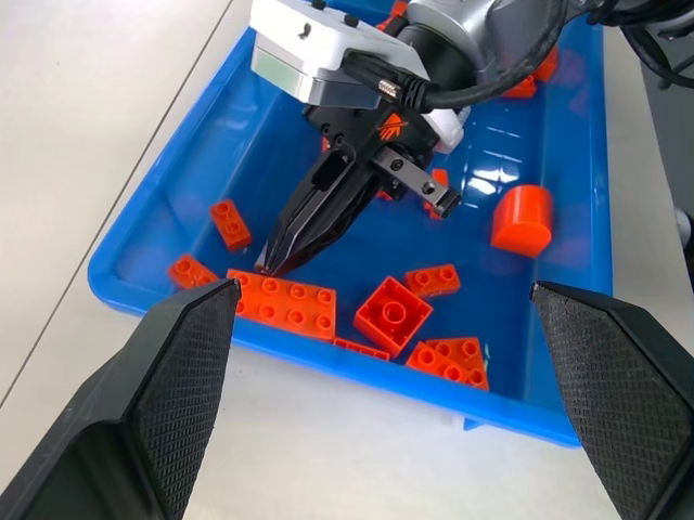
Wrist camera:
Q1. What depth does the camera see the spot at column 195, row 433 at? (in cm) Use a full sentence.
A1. The z-distance from the camera to the spot at column 195, row 433 is 7cm.

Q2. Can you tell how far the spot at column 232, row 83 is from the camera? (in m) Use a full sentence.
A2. The distance between the lens and the spot at column 232, row 83 is 0.24m.

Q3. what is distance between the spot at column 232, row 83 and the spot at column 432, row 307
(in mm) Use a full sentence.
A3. distance from the spot at column 232, row 83 to the spot at column 432, row 307 is roughly 169mm

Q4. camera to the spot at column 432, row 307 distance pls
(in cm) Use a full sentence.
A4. In camera coordinates, the spot at column 432, row 307 has a depth of 24cm.

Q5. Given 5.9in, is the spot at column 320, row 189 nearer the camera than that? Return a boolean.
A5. false

